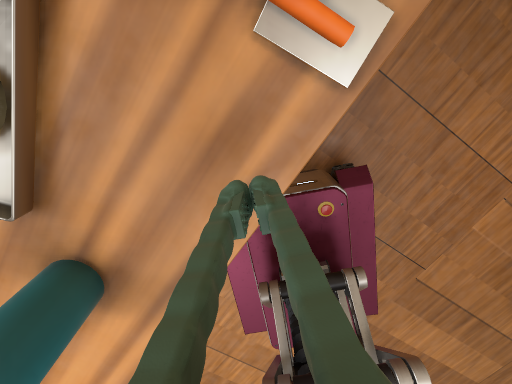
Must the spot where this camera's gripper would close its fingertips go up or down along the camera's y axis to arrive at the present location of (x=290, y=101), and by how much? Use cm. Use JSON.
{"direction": "up", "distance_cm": 7.4}

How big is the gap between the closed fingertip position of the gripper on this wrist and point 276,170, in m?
0.060

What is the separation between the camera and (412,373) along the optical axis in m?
0.403

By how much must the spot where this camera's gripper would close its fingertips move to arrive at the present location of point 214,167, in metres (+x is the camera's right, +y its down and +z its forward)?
(-0.032, -0.024, 0.051)

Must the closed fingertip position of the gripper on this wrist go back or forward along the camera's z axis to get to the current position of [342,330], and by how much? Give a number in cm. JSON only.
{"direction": "back", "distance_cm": 11.0}

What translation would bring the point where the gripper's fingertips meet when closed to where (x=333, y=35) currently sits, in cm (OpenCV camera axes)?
(5.6, -10.9, 0.3)

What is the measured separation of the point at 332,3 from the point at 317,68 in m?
0.040

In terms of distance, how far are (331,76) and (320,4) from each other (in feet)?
0.148

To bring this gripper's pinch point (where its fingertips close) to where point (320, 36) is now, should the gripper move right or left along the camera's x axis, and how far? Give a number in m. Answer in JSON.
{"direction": "right", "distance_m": 0.048}

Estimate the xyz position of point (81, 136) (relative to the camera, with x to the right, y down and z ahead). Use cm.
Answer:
(-14.3, -4.5, 21.3)

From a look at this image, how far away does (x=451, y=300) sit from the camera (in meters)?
1.247

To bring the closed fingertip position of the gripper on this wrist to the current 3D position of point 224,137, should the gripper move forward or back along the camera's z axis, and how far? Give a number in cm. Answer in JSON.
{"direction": "forward", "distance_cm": 4.1}

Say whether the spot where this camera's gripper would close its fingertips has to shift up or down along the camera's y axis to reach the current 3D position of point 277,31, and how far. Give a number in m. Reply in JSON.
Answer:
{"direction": "up", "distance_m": 0.115}

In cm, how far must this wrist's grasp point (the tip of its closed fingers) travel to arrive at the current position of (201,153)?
7.2

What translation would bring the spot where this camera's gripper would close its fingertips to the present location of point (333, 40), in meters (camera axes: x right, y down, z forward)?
(0.057, -0.108, 0.007)

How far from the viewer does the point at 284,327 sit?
1.962 ft

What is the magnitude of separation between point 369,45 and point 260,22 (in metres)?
0.078

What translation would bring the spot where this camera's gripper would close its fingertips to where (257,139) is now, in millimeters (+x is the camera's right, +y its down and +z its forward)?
(5, -47, 42)

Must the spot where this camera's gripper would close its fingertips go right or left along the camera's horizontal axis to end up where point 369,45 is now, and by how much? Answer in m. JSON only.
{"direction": "right", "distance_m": 0.083}

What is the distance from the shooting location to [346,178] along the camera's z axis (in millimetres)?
827
